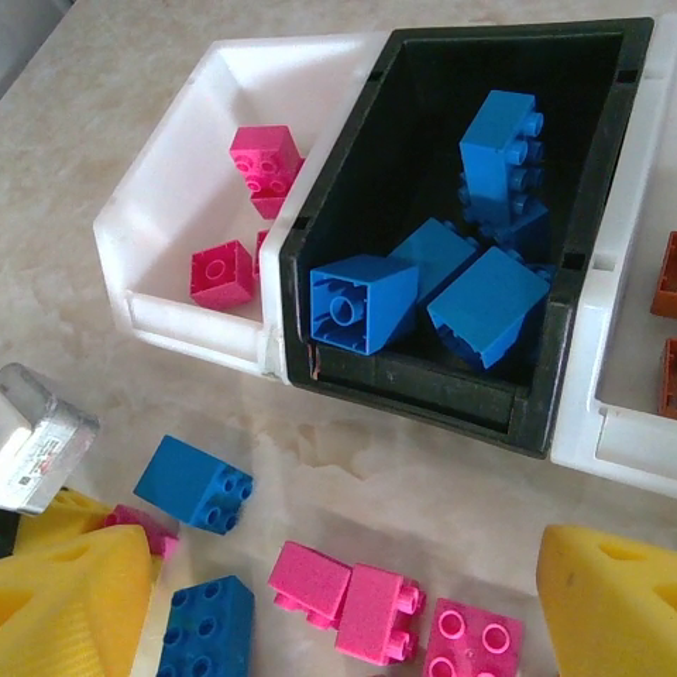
Which way should a wrist camera swing, left or right, to re-center its view from the pink legos to the blue lego at pixel (208, 626)? Format: JSON
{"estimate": "left"}
If the image were flipped only top to bottom, which side of the pink legos would the blue lego at pixel (208, 626) be on, right or left? Format: JSON
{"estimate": "left"}
